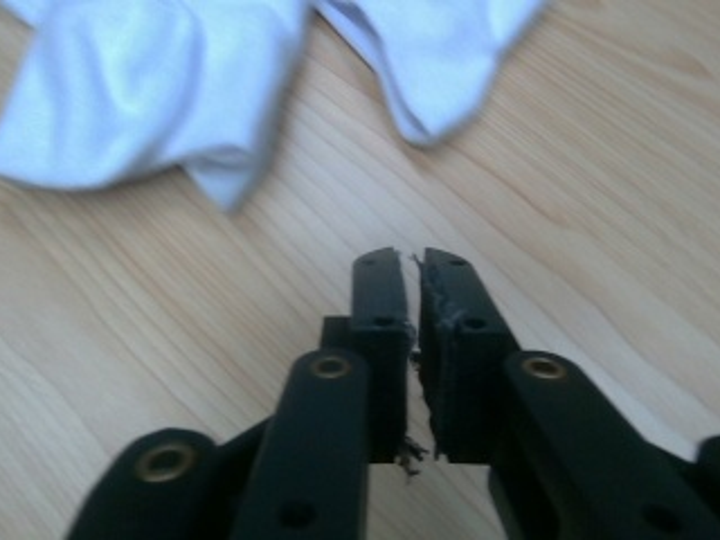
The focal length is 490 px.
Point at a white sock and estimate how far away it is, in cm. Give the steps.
Position in the image: (151, 77)
Opposite edges: (20, 76), (277, 105)
Apparent span = sqrt((277 - 20)**2 + (105 - 76)**2) = 259 px
Actual span ~ 8.4 cm
Distance from the camera = focal length * actual span / apparent span = 490 * 8.4 / 259 = 15.9 cm
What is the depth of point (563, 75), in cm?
18.0
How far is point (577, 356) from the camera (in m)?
0.14
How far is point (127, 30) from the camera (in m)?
0.17
